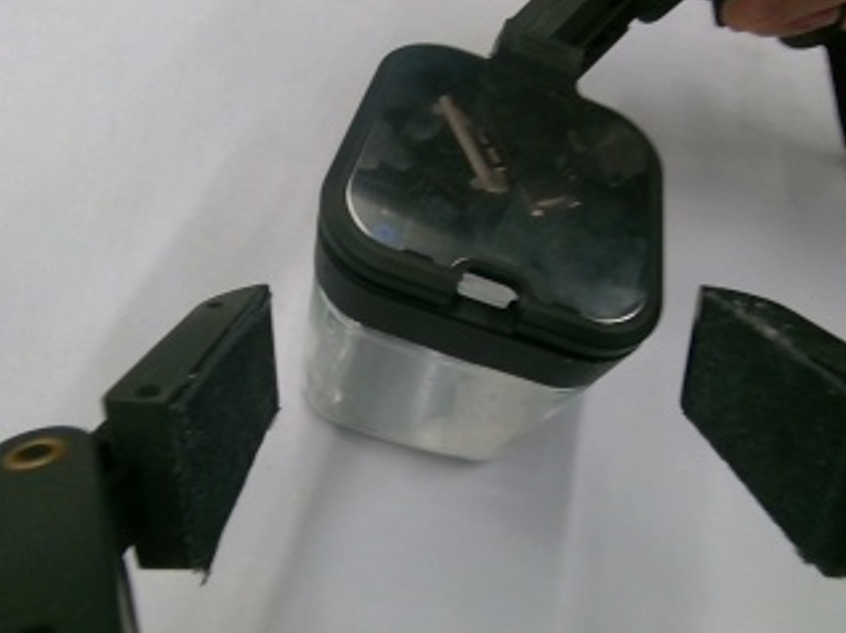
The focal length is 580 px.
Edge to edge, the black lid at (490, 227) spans 7 cm.
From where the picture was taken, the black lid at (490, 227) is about 12 cm away.
